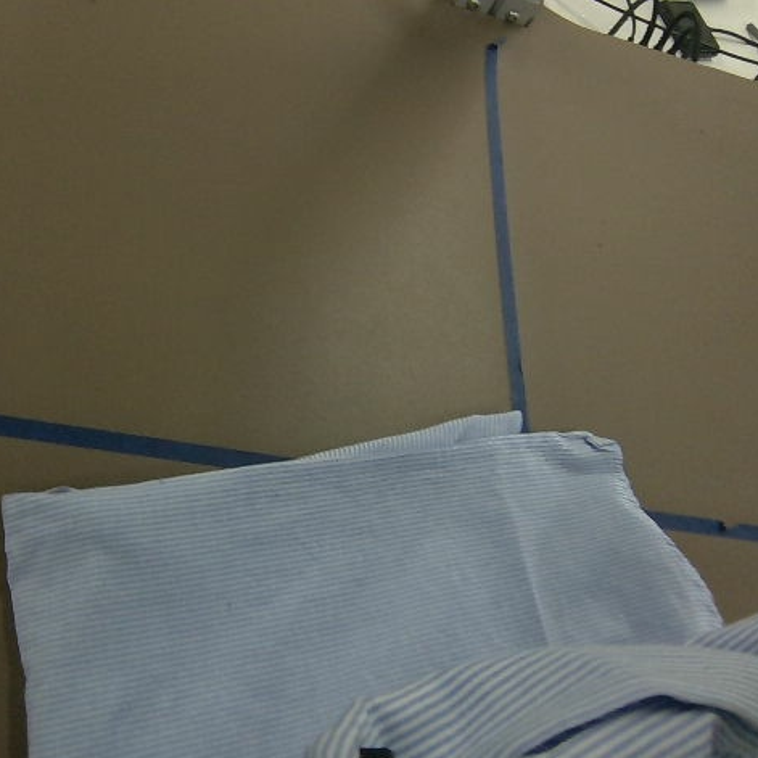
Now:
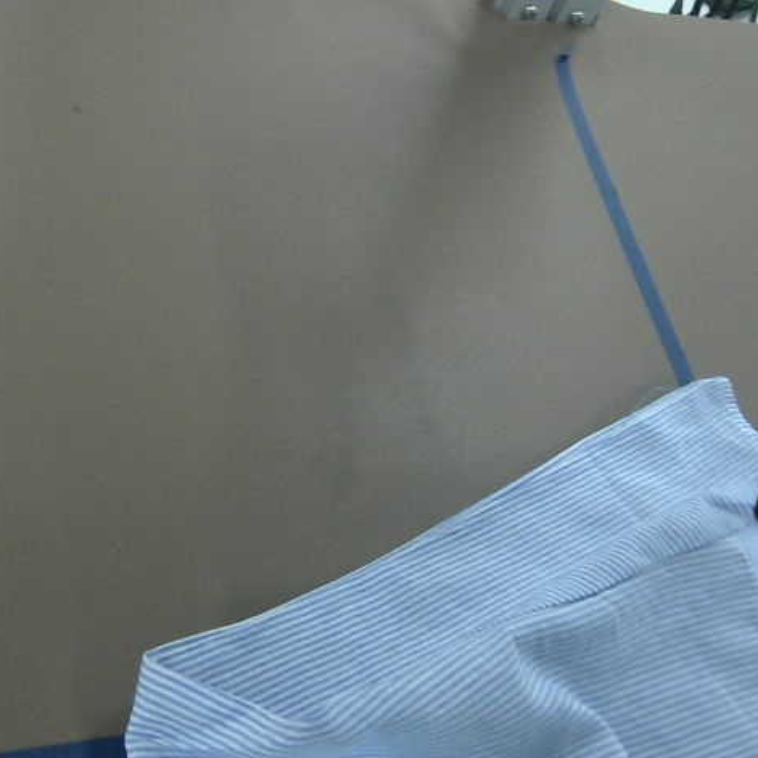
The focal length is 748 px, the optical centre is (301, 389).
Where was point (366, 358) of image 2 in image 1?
[260, 227]
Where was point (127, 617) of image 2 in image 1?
[39, 348]
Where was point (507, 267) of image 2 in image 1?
[391, 191]
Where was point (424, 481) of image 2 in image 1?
[276, 318]
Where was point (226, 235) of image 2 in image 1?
[179, 118]
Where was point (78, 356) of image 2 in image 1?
[46, 175]
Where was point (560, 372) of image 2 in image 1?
[406, 272]
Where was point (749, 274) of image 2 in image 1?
[586, 241]
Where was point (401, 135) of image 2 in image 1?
[339, 77]
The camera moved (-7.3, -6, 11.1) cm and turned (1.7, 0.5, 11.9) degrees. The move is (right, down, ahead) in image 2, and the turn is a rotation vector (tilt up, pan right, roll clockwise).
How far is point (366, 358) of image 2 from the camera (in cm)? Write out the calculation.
Match in image 1: (260, 227)
Lens distortion: small
Corrected for the turn = (260, 227) rotated by (-1.7, -0.5, -11.9) degrees = (224, 262)
Parallax in x = 224 − 366 = -142 px
Pixels from centre = 224 − 301 = -77 px
Depth = (focal length × move right − pixels from centre × move ahead) / parallax = (748 × (-7.3) − (-77) × 11.1) / (-142) = (-5460.4 − (-854.7)) / (-142) = -4605.7 / (-142) = 32.4 cm
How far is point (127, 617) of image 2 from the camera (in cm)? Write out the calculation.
Match in image 1: (39, 348)
Lens distortion: small
Corrected for the turn = (39, 348) rotated by (-1.7, -0.5, -11.9) degrees = (31, 426)
Parallax in y = 426 − 617 = -191 px
Pixels from centre = 426 − 389 = 37 px
Depth = (focal length × move down − pixels from centre × move ahead) / parallax = (748 × (-6) − 37 × 11.1) / (-191) = (-4488 − 410.7) / (-191) = -4898.7 / (-191) = 25.6 cm
